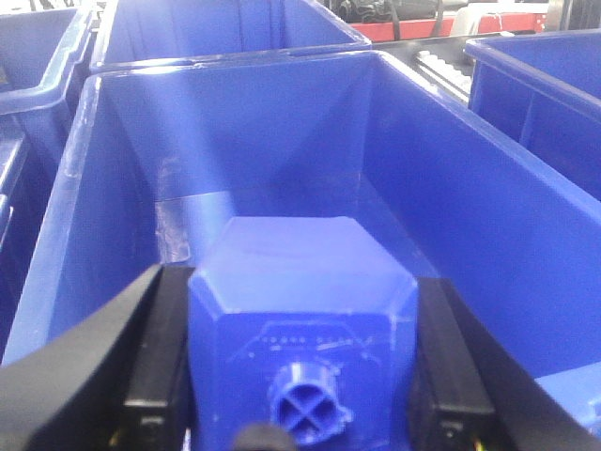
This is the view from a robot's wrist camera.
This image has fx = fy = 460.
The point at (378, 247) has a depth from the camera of 104 mm.
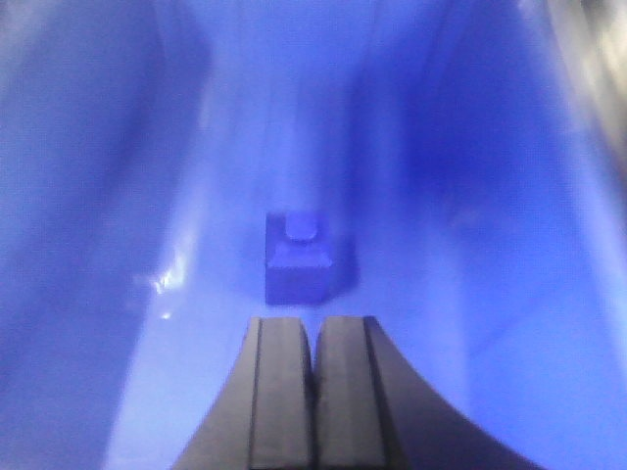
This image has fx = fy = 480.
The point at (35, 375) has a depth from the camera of 329 mm.
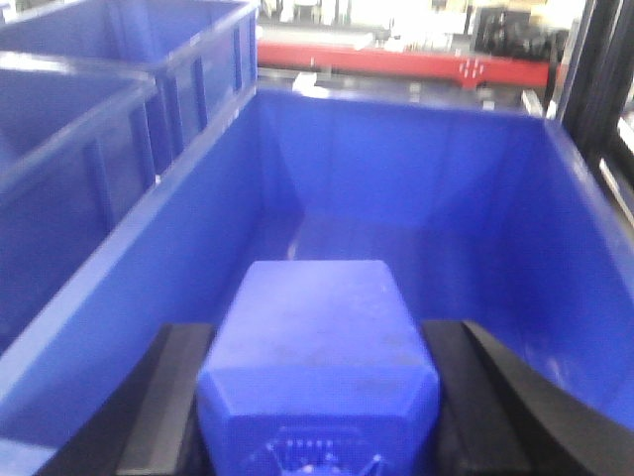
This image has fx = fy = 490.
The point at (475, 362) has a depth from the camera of 92 mm.
